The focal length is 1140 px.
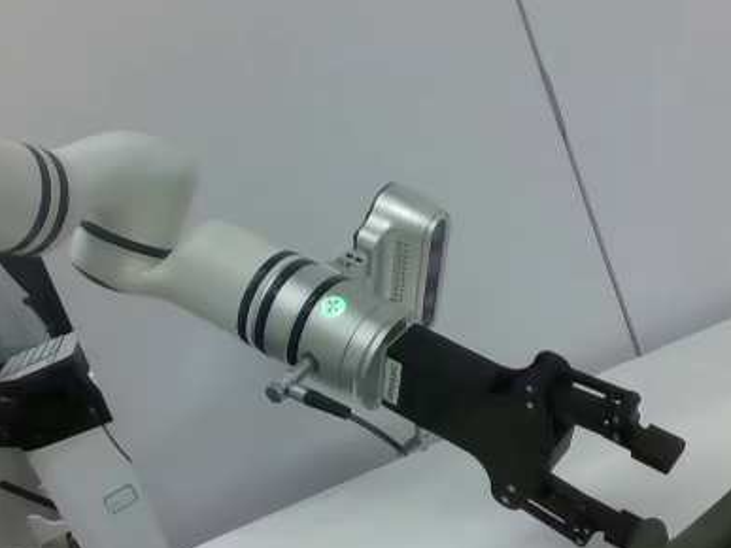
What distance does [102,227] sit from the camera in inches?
25.72

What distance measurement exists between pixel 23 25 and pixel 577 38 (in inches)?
16.54

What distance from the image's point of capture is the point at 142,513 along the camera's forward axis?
1855 mm

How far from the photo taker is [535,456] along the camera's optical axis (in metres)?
0.568

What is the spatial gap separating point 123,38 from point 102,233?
0.850 feet

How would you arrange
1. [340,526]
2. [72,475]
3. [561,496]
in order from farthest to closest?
[72,475] → [340,526] → [561,496]

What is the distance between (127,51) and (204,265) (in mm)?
294

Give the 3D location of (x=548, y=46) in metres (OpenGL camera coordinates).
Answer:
(0.142, 0.177, -0.905)

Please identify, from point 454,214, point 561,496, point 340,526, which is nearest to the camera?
point 561,496

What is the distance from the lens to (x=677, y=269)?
0.938 meters

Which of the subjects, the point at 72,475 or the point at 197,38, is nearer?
the point at 197,38

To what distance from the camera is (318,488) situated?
911mm

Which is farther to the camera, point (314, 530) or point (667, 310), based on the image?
point (667, 310)

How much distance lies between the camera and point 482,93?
90.1 cm

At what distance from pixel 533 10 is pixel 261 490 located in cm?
43.3

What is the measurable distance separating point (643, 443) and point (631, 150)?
0.402 metres

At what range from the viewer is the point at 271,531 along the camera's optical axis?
2.756 ft

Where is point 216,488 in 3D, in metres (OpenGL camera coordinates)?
(-0.119, -0.171, -0.904)

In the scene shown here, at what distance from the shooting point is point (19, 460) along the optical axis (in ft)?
6.975

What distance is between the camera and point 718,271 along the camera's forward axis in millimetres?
943

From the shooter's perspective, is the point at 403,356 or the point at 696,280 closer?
the point at 403,356

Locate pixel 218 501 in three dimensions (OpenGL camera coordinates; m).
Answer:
(-0.118, -0.182, -0.905)

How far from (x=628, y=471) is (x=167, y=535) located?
39.4 cm
